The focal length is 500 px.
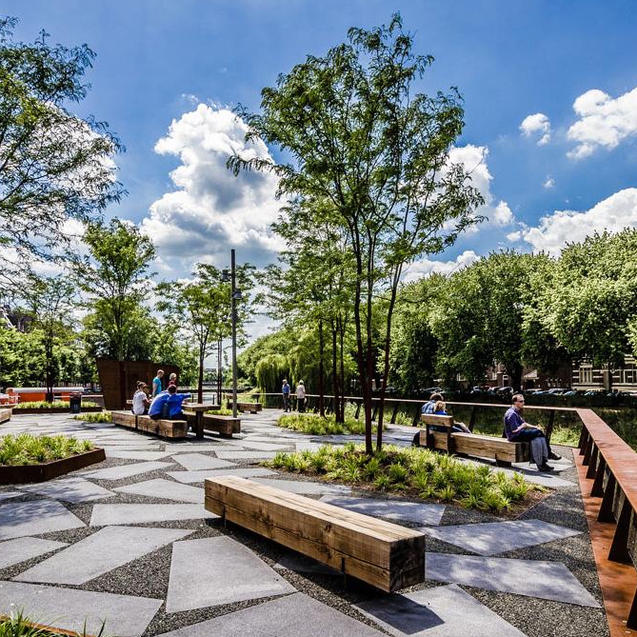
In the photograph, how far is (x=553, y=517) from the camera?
5.68m

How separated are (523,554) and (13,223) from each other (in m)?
9.24

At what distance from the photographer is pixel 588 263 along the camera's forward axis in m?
29.2

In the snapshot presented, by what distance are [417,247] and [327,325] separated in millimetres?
8687

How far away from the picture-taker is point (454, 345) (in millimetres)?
35077

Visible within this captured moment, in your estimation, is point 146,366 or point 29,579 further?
point 146,366

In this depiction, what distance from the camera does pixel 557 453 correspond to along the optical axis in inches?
435

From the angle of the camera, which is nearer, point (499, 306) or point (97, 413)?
point (97, 413)

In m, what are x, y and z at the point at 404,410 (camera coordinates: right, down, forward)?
(3.36, 3.62, 19.62)

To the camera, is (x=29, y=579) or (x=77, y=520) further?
(x=77, y=520)

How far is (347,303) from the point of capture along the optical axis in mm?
9228

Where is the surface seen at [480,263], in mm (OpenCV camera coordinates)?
(11683, -3988, 36124)

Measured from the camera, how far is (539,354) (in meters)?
31.1

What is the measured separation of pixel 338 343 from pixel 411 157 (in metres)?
11.2

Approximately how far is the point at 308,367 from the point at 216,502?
22.2 metres

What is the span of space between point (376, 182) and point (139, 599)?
22.3ft

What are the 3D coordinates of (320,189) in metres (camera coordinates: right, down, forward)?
(0.03, -2.15, 8.32)

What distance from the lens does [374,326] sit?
14.9 meters

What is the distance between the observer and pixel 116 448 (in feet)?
33.4

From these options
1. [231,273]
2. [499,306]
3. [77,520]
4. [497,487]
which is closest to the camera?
[77,520]

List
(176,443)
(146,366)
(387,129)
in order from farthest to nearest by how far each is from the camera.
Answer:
(146,366) → (176,443) → (387,129)

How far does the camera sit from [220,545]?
446 cm

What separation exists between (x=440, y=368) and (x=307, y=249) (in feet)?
77.0
